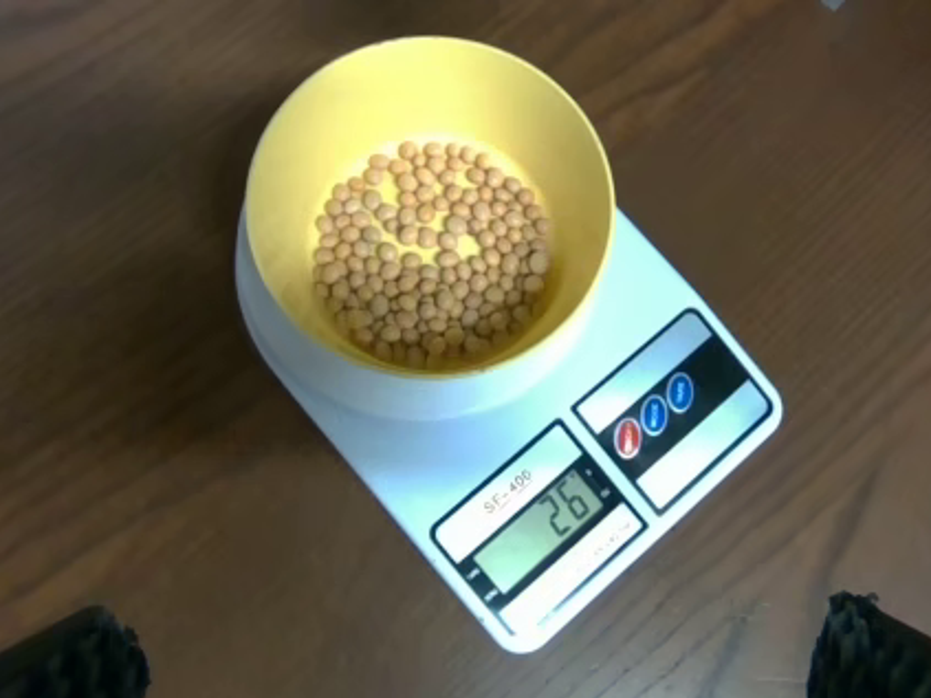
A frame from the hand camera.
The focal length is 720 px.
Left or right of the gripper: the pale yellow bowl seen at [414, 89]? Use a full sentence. To center on the pale yellow bowl seen at [414, 89], the arm must translate left.
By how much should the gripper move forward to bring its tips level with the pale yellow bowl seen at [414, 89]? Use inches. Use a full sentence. Counting only the direction the gripper points, the pale yellow bowl seen at [414, 89] is ahead of the jaw tips by 8.2 inches.
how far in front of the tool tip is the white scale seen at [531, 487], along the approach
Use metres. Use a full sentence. Along where the gripper points, the separation between its tips and the white scale seen at [531, 487] is 0.162 metres.
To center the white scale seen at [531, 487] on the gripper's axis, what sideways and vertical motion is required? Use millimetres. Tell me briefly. Shift 19 millimetres right and 80 millimetres down.
